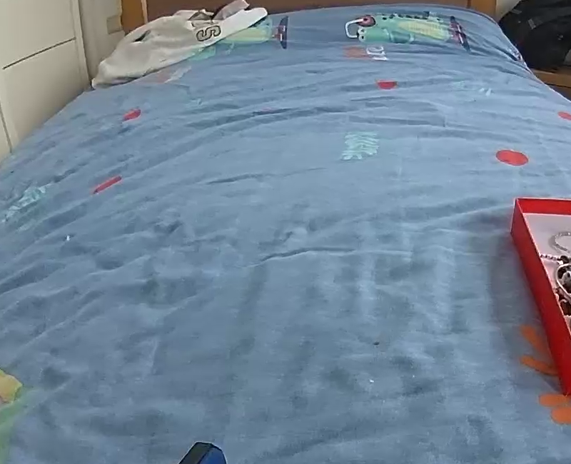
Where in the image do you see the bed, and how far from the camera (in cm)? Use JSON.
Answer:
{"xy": [254, 265], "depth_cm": 37.4}

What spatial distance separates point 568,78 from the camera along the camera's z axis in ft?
4.34

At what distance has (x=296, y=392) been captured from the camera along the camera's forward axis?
259 millimetres

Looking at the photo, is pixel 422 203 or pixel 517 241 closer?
pixel 517 241

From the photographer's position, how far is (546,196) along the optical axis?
42.0 cm

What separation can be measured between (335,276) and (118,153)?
0.50m

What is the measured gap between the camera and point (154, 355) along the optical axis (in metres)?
0.31

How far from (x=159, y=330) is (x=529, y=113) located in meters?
0.69

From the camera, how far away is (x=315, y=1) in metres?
1.61

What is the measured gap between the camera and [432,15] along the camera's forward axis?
129.6 cm

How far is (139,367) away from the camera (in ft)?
1.00

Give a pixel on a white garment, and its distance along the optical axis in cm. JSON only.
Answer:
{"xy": [168, 40], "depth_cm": 136.8}

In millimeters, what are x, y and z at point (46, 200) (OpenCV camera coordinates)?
(-370, -65, 603)

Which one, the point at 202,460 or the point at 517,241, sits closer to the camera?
the point at 202,460

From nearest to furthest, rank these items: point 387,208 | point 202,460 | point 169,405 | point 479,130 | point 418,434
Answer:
point 202,460
point 418,434
point 169,405
point 387,208
point 479,130

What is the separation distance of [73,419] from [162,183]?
0.34 metres

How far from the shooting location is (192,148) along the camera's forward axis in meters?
0.64

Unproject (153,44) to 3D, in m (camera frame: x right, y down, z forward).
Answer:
(-0.487, -0.651, 1.385)

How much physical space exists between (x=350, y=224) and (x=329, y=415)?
0.20m
